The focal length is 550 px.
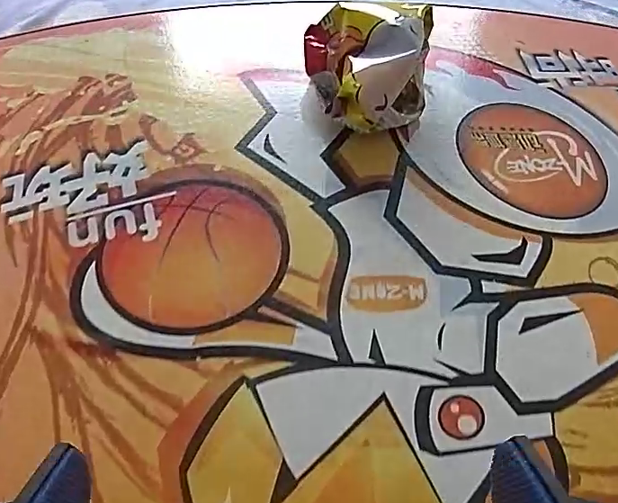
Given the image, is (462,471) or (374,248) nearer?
(462,471)

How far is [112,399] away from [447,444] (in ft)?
0.294

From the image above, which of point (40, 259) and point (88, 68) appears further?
point (88, 68)

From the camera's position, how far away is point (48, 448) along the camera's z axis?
0.418ft

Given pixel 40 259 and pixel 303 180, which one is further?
pixel 303 180

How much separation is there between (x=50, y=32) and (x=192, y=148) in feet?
0.396

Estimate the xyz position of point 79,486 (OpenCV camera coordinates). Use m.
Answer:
(-0.047, 0.048, 0.099)

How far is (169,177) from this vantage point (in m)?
0.182

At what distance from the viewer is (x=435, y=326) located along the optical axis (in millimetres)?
154

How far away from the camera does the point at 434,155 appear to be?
0.635 ft

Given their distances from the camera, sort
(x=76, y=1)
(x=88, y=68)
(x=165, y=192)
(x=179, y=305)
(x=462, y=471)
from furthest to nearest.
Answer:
(x=76, y=1) > (x=88, y=68) > (x=165, y=192) > (x=179, y=305) > (x=462, y=471)

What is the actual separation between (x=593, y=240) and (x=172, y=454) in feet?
0.501

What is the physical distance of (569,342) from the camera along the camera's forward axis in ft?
0.502

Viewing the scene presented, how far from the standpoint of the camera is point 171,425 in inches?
5.28

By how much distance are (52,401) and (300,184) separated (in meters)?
0.103

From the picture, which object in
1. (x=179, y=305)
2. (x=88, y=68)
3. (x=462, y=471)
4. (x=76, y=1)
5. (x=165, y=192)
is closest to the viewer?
(x=462, y=471)

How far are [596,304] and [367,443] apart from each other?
0.089 meters

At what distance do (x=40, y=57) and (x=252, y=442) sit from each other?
0.657 ft

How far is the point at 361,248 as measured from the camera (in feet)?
0.552

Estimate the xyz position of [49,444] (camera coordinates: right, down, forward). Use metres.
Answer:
(-0.069, 0.050, 0.128)

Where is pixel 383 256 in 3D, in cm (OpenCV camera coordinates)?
(2.3, 0.2, 16.7)

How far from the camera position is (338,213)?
0.577 ft

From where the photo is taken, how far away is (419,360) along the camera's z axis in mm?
148
